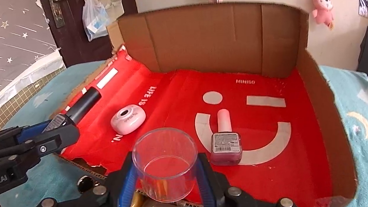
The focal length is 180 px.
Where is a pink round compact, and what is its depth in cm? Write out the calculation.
Position in the image: (127, 122)
Endpoints: (116, 131), (140, 107)
Span in the image = √((140 - 116)² + (131 - 107)²) = 34 px
True span ≈ 5.1 cm
Depth = focal length × true span / span in the image = 180 × 5.1 / 34 = 27.0 cm
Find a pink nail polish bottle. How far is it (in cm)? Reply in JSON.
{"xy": [225, 143], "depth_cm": 18.8}
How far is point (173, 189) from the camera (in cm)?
9.7
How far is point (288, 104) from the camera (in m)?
0.23
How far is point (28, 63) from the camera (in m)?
0.66
